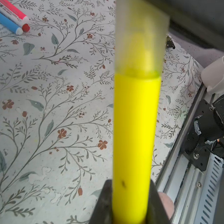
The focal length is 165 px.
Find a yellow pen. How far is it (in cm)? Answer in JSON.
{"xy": [135, 126], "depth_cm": 5.3}
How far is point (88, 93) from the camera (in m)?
0.35
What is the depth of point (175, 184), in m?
0.33
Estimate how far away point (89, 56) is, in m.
0.40
